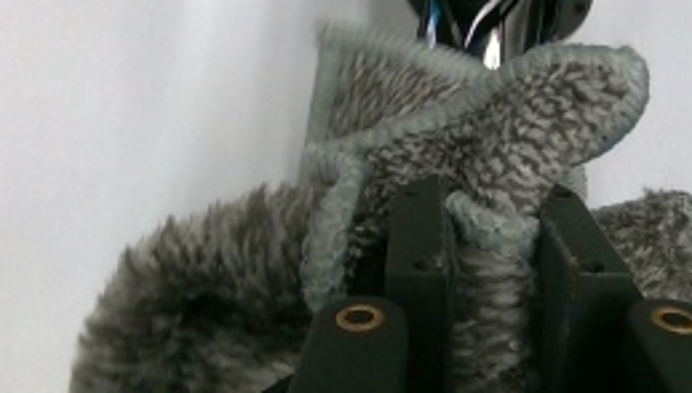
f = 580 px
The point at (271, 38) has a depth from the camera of 8.1 inches.
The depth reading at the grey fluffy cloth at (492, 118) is 3.8 inches.
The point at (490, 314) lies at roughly 3.5 inches from the camera.
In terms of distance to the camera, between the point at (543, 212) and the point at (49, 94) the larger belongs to the point at (49, 94).
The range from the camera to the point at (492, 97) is 3.9 inches.
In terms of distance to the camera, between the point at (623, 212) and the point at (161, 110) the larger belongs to the point at (161, 110).
